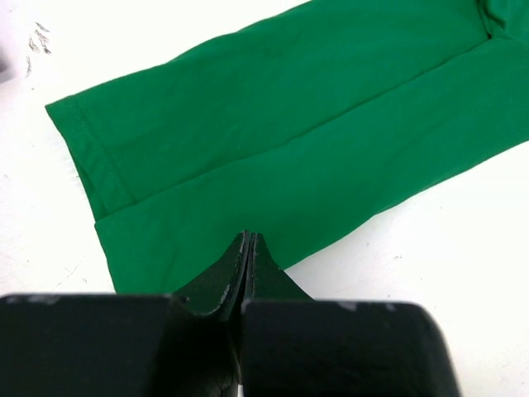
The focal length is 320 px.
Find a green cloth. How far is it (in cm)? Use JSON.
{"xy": [306, 120], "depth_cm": 26.7}
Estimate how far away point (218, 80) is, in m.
0.257
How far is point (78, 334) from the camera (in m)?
0.031
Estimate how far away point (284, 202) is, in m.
0.260
